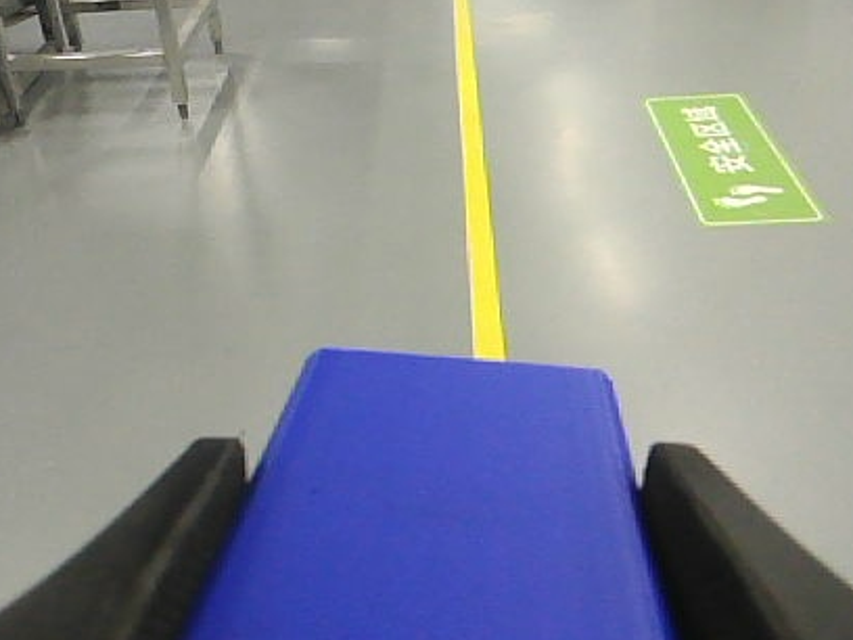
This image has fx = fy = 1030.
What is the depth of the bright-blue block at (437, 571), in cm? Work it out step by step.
Real size ≈ 4.0 cm
Edge pixels: (217, 570), (651, 573)
Size in pixels = √((651 − 217)² + (573 − 570)²) = 434 px
Depth = focal length × real size ÷ size in pixels = 1030 × 4.0 ÷ 434 = 9.5 cm
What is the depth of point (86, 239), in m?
2.300
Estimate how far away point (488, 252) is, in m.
2.181
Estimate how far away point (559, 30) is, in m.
3.443
